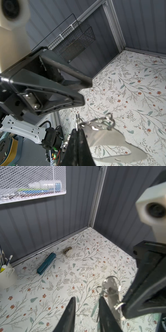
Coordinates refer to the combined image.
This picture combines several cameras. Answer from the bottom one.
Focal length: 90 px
<question>The pale mint-green key tag at column 93, row 312 — left of the gripper or not?</question>
<answer>Nope.</answer>
<question>Along the direction of approach, how far does the pale mint-green key tag at column 93, row 312 lie ahead of the tips?</question>
<answer>7.8 inches.</answer>
